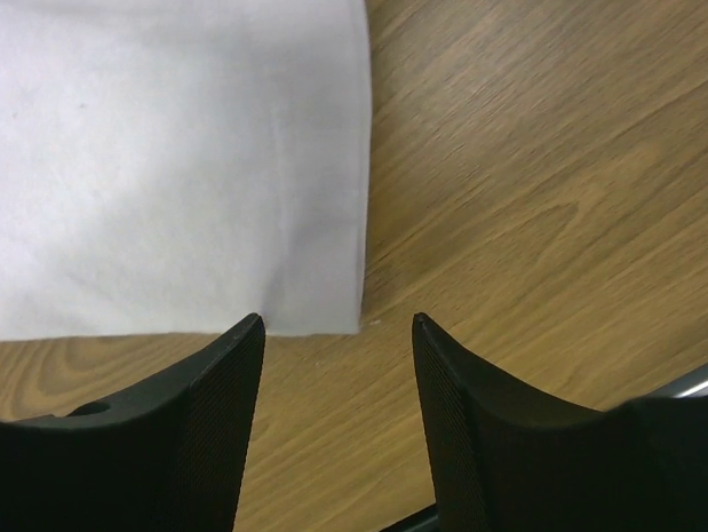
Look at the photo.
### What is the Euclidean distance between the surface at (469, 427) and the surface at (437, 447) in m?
I'd say 0.035 meters.

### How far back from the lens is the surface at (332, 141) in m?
0.133 meters from the camera.

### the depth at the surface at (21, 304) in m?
Somewhere near 0.155 meters.

